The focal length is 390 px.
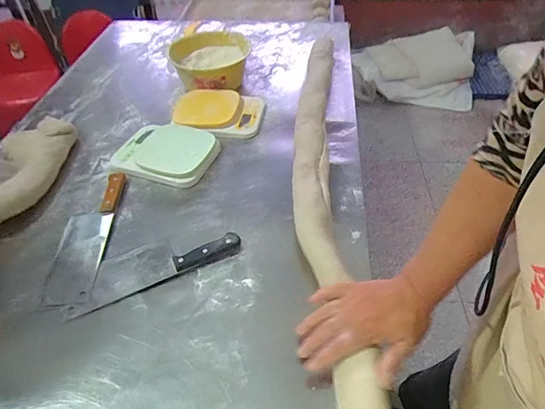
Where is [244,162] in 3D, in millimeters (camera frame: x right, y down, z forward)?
(-58, -86, 797)

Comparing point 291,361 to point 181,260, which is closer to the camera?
point 291,361

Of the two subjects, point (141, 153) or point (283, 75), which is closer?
point (141, 153)

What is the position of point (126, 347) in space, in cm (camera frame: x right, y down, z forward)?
(-20.2, 19.8, 54.2)

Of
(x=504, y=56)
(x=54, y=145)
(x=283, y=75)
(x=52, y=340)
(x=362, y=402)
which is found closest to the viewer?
(x=362, y=402)

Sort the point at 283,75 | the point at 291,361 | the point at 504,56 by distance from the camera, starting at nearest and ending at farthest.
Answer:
the point at 291,361
the point at 283,75
the point at 504,56

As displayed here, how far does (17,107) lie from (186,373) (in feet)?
6.94

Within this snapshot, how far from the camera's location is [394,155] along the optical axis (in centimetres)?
196.1

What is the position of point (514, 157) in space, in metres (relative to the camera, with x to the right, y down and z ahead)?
(0.239, -0.046, 0.386)

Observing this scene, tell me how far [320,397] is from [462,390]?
0.856 feet

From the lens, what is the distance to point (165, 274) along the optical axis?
0.61 meters

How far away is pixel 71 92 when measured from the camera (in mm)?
1039

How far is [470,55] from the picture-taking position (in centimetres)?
240.5

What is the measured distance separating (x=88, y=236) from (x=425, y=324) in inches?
21.50

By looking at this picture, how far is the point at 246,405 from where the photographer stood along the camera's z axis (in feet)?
1.59

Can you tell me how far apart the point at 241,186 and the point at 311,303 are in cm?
29.5

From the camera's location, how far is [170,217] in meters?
0.70

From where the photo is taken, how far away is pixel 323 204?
2.139 feet

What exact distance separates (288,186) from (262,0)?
133.9 cm

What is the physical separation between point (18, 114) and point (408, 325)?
2.31 metres

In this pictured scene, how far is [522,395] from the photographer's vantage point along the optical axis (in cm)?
34.7

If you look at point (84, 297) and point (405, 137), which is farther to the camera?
point (405, 137)

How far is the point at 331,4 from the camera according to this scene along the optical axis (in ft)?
4.92
